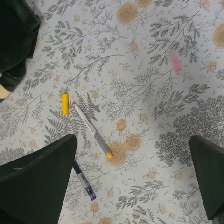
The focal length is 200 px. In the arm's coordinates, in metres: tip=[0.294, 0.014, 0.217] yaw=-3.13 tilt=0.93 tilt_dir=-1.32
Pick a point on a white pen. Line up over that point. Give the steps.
White pen: at (91, 130)
Going straight down, the gripper lands at: (171, 126)
Offset right in the picture ≈ -0.150 m
Offset up in the picture ≈ -0.007 m
Picture right, in the arm's axes = (cos(yaw), sin(yaw)) = (cos(-3.13), sin(-3.13)) = (-1.000, -0.012)
Picture up, in the arm's axes = (-sin(yaw), cos(yaw)) = (0.012, -1.000)
Move = offset right × picture right + offset up × picture up = -0.150 × (-1.000, -0.012) + (-0.007) × (0.012, -1.000) = (0.150, 0.009) m
New position = tip + move = (0.294, 0.014) + (0.150, 0.009) = (0.444, 0.023) m
Length of the move = √(0.150² + 0.009²) = 0.150 m
Lined up already (within 0.02 m)? 0.150 ≥ 0.02, so no
